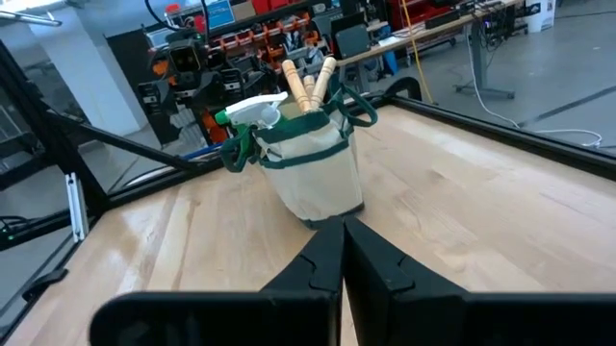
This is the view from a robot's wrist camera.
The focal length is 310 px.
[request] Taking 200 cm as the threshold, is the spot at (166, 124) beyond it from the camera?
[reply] yes
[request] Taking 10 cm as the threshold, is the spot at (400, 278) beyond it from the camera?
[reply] no
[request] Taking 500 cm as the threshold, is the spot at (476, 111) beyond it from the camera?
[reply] no
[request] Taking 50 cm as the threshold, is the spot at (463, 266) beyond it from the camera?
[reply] no
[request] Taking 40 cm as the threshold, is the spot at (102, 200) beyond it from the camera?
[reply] yes
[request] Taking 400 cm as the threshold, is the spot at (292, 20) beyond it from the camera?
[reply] no
